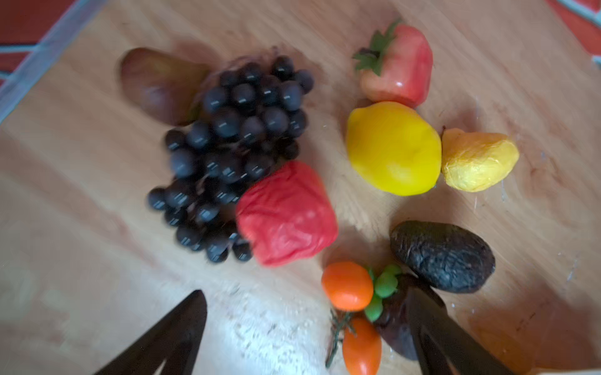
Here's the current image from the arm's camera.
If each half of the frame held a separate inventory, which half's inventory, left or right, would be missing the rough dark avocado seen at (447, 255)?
left

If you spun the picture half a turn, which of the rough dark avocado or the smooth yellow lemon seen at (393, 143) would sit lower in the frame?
the smooth yellow lemon

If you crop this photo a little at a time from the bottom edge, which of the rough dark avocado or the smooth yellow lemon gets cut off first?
the rough dark avocado

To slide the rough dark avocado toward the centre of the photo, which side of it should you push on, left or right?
right

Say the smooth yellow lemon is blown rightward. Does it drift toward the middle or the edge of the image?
the edge

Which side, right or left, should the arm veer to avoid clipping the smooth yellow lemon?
left

